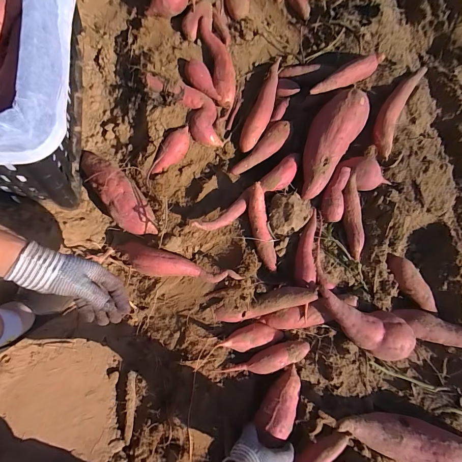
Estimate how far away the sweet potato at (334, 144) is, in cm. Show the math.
Opposite edges: (366, 93), (300, 194)
Actual size ≈ 25.7 cm
Apparent size = √((366 − 300)² + (194 − 93)²) = 121 px
Focal length ≈ 300 px
Depth = focal length × actual size / apparent size = 300 × 25.7 / 121 = 63.7 cm
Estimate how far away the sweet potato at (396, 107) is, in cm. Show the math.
Opposite edges: (424, 66), (383, 158)
Actual size ≈ 22.8 cm
Apparent size = √((424 − 383)² + (158 − 66)²) = 101 px
Depth = focal length × actual size / apparent size = 300 × 22.8 / 101 = 67.7 cm
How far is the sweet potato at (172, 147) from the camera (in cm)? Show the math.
Opposite edges: (185, 125), (161, 172)
Actual size ≈ 11.3 cm
Apparent size = √((185 − 161)² + (172 − 125)²) = 53 px
Depth = focal length × actual size / apparent size = 300 × 11.3 / 53 = 64.0 cm
